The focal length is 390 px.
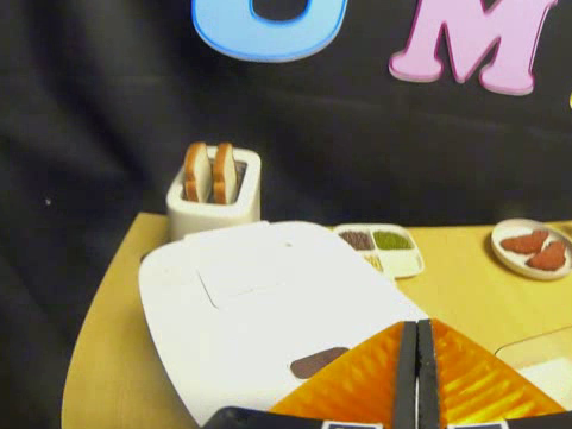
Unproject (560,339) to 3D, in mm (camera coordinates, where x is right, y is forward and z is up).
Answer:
(409, 466, -256)

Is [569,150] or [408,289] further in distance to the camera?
[569,150]

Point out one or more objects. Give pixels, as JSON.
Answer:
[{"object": "plastic rice cooker", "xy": [266, 309]}]

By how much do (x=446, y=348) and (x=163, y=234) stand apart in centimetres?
68.9

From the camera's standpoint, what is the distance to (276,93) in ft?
2.220

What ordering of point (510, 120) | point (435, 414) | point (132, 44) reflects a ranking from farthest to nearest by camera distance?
point (510, 120), point (132, 44), point (435, 414)

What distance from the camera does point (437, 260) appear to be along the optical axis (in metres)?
0.686

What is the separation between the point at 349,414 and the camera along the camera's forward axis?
0.090 metres

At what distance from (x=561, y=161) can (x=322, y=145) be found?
2.075 feet

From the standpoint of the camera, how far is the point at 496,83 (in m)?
0.662

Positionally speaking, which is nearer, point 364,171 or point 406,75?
point 406,75

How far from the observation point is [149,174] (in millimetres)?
766

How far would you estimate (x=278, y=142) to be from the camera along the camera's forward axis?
2.410ft

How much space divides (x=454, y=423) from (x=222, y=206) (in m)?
0.486

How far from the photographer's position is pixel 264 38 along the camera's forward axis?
2.023 feet

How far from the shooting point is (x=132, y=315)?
0.542 metres

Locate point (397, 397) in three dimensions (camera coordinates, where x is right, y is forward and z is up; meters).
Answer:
(0.026, 0.093, -0.060)

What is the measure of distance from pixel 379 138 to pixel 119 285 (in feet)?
1.937
